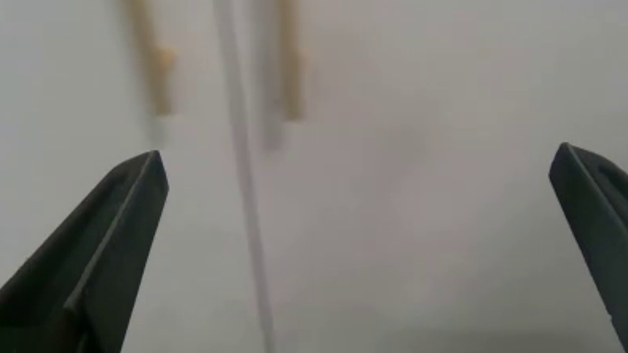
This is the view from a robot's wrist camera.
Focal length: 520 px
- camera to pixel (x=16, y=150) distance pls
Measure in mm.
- Somewhere near 368 mm.
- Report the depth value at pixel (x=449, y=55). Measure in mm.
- Around 293 mm.
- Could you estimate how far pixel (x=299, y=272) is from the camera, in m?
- About 0.433 m.
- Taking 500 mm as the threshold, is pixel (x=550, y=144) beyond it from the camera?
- No
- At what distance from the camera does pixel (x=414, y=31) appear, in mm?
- It's 286 mm away.
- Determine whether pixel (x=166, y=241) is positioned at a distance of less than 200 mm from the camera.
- No
